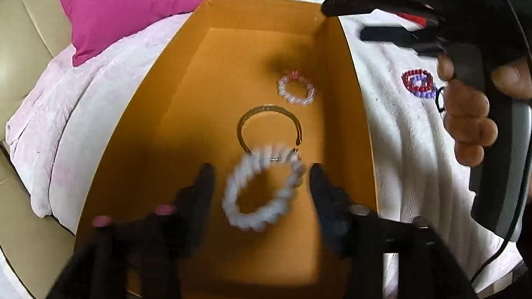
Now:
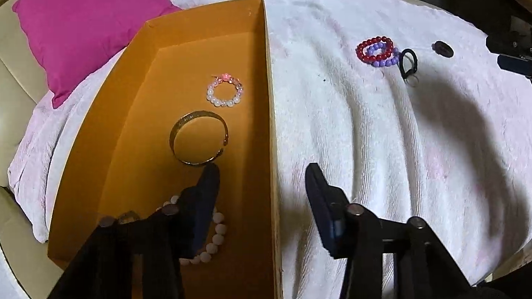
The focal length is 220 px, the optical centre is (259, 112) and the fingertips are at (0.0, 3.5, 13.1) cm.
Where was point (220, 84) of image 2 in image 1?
[290, 80]
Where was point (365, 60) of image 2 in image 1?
[409, 88]
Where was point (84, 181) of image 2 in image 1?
[127, 160]
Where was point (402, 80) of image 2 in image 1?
[439, 114]
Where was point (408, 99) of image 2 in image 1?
[444, 131]
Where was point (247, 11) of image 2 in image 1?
[313, 16]
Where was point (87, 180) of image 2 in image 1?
[130, 159]
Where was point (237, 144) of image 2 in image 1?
[310, 146]
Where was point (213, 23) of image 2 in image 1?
[278, 18]
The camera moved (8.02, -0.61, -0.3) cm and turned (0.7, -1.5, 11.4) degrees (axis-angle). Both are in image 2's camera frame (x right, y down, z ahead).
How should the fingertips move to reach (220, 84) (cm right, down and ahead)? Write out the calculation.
In image 1: (290, 80)
Lens distortion: small
Without the rotation = (290, 80) rotated by (-0.7, 1.5, -11.4) degrees = (289, 77)
Shift in x = 289 - 220 = 69 px
Pixels from centre = 289 - 259 = 30 px
Depth = (focal length * move right - pixels from centre * move ahead) / shift = (220 * 8.02 - 30 * (-0.3)) / 69 = (1764.4 - (-9)) / 69 = 1773.4 / 69 = 25.7 cm
Right of the camera ≈ -4.7 cm
Down from the camera ≈ -3.4 cm
Offset = (right, down, depth) - fingertips = (-4.7, -3.4, 25.7) - (0.0, 3.5, 13.1) = (-4.7, -6.9, 12.6) cm
Between the fingers? no
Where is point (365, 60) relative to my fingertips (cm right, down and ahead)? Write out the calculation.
In image 1: (409, 88)
Lens distortion: too large to triangulate
Estimated depth ≈ 27.7 cm
Right of the camera ≈ 14.8 cm
Down from the camera ≈ -7.3 cm
Offset = (right, down, depth) - fingertips = (14.8, -7.3, 27.7) - (0.0, 3.5, 13.1) = (14.8, -10.8, 14.6) cm
Between the fingers? no
